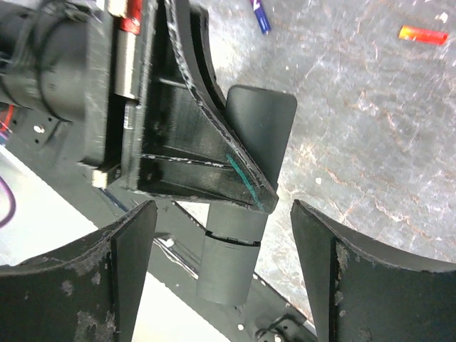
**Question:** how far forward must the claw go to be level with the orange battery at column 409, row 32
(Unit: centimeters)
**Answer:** 19.8 centimeters from the fingertips.

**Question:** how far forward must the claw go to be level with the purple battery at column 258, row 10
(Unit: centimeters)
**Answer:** 23.5 centimeters from the fingertips.

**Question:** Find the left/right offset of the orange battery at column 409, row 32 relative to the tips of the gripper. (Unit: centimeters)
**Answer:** I'd say 18.7 centimeters to the right.

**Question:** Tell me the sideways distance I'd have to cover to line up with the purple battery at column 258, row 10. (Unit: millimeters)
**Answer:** 39 millimeters to the right, approximately.

